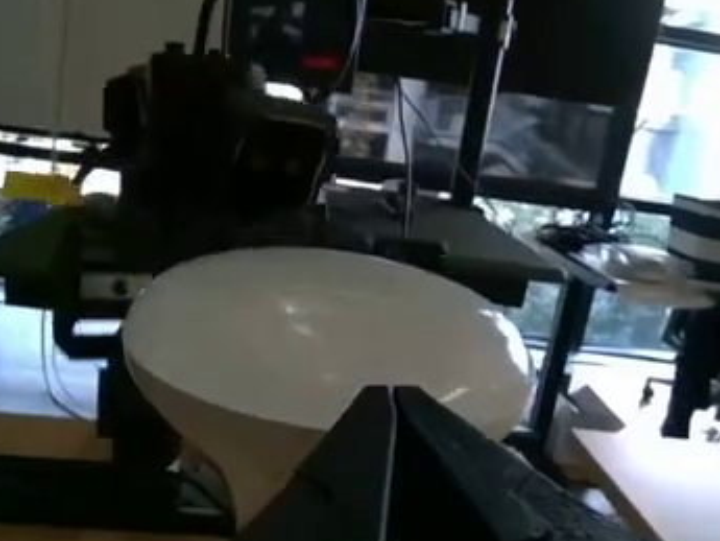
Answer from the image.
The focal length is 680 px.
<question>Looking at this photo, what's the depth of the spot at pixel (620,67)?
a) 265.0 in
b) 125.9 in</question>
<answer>b)</answer>
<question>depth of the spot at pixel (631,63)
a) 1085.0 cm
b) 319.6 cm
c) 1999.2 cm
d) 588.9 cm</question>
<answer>b)</answer>
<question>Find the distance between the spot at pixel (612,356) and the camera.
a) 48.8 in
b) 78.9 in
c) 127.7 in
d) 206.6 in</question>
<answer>c)</answer>
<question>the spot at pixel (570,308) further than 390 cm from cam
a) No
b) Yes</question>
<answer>a)</answer>
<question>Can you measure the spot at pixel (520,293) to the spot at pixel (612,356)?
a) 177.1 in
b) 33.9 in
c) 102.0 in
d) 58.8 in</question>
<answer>c)</answer>
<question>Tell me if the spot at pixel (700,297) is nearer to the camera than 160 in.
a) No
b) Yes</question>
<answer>b)</answer>
